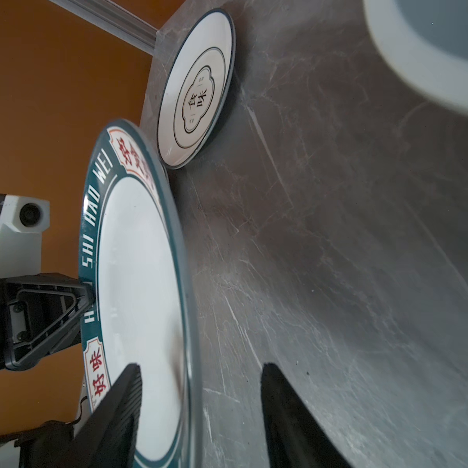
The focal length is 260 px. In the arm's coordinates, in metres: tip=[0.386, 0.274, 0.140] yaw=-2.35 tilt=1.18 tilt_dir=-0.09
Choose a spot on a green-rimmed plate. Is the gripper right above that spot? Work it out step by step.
Green-rimmed plate: at (139, 325)
Going straight down, the gripper lands at: (368, 353)
Gap right in the image ≈ -0.058 m
Gap up in the image ≈ 0.016 m
Image right, in the arm's axes = (cos(yaw), sin(yaw)) = (cos(-2.35), sin(-2.35)) = (-0.703, -0.711)
Image up, in the arm's axes = (-sin(yaw), cos(yaw)) = (0.711, -0.703)
Move = gap right × image right + gap up × image up = -0.058 × (-0.703, -0.711) + 0.016 × (0.711, -0.703) = (0.052, 0.030) m
Goal = tip + move = (0.386, 0.274) + (0.052, 0.030) = (0.438, 0.304) m
Distance to move = √(0.052² + 0.030²) = 0.060 m
Lined up (within 0.02 m)? 0.060 ≥ 0.02, so no
